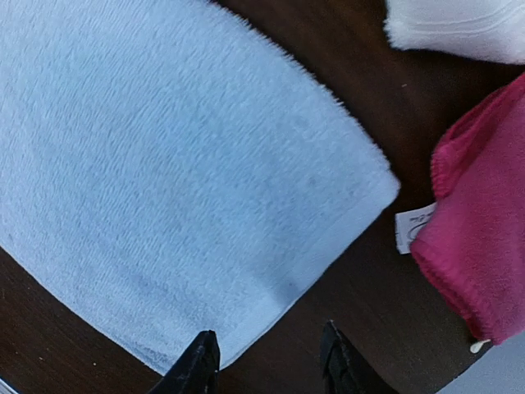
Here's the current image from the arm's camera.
- Suppose the robot wants the white towel near (x=477, y=29) dead centre in its view. Should it rotate the camera right or left?
- Right
- Pulling the pink towel near (x=469, y=249) to centre it in the picture: is the trailing edge its right or left side?
- Right
